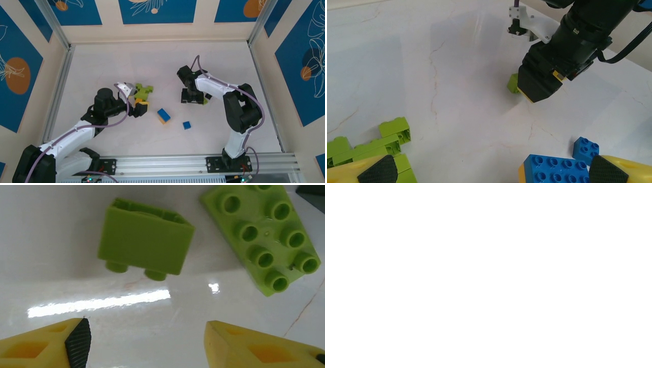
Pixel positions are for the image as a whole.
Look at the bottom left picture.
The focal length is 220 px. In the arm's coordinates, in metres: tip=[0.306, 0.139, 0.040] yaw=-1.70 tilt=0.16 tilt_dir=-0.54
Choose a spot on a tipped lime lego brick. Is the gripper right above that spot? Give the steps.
Tipped lime lego brick: at (144, 238)
Spot straight below the gripper: (147, 298)
Error right in the picture ≈ -0.003 m
Error up in the picture ≈ 0.042 m
Picture right, in the arm's axes = (cos(yaw), sin(yaw)) = (cos(-1.70), sin(-1.70)) = (-0.129, -0.992)
Picture up, in the arm's axes = (-sin(yaw), cos(yaw)) = (0.992, -0.129)
Move = error right · picture right + error up · picture up = -0.003 · (-0.129, -0.992) + 0.042 · (0.992, -0.129) = (0.042, -0.002) m
Target = tip + move = (0.306, 0.139) + (0.042, -0.002) = (0.348, 0.137) m
Length of the move = √(0.042² + (-0.002)²) = 0.042 m
Lined up (within 0.02 m)? 0.042 ≥ 0.02, so no
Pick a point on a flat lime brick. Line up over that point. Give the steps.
Flat lime brick: at (262, 224)
Spot straight below the gripper: (147, 298)
Error right in the picture ≈ 0.051 m
Error up in the picture ≈ 0.042 m
Picture right, in the arm's axes = (cos(yaw), sin(yaw)) = (cos(-1.70), sin(-1.70)) = (-0.129, -0.992)
Picture up, in the arm's axes = (-sin(yaw), cos(yaw)) = (0.992, -0.129)
Move = error right · picture right + error up · picture up = 0.051 · (-0.129, -0.992) + 0.042 · (0.992, -0.129) = (0.035, -0.056) m
Target = tip + move = (0.306, 0.139) + (0.035, -0.056) = (0.341, 0.083) m
Length of the move = √(0.035² + (-0.056)²) = 0.066 m
Already lined up (within 0.02 m)? 0.066 ≥ 0.02, so no
